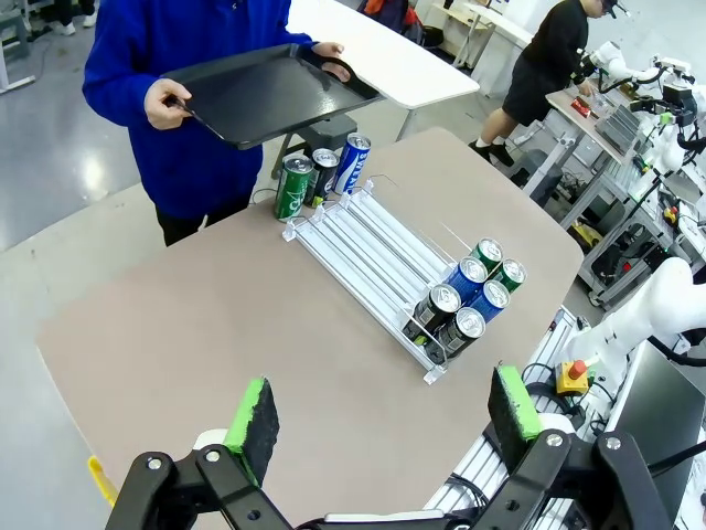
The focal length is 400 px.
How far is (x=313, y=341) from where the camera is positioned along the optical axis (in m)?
0.634

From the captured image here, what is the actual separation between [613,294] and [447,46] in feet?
10.163

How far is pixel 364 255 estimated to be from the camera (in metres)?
0.762

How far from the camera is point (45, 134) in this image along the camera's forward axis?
1813 millimetres

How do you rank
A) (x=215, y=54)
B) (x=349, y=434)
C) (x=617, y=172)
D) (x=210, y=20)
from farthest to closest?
(x=617, y=172) → (x=215, y=54) → (x=210, y=20) → (x=349, y=434)

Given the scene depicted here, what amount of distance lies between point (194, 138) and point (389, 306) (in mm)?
531

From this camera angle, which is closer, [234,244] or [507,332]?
[234,244]

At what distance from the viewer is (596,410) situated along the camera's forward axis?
87.7cm

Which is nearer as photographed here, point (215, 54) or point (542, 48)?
point (215, 54)

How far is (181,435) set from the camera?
1.599 ft

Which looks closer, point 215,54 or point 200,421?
point 200,421

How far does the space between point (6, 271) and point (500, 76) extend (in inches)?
160.80

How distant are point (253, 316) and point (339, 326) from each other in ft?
0.473

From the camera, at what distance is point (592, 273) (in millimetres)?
2292

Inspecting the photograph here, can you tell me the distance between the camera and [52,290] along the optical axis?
135.2 cm

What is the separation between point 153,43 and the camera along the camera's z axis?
60.0cm

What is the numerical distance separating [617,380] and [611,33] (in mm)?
3816

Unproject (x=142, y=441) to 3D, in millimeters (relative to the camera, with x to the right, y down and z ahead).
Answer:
(-289, 235, 465)

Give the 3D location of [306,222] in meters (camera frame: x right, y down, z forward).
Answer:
(-0.089, -0.092, 0.759)

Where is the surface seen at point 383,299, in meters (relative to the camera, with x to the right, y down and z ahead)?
(0.055, 0.053, 0.715)

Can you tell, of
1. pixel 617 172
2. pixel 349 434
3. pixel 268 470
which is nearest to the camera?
pixel 268 470

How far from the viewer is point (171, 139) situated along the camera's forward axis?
29.36 inches

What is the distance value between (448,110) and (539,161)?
1.045 m
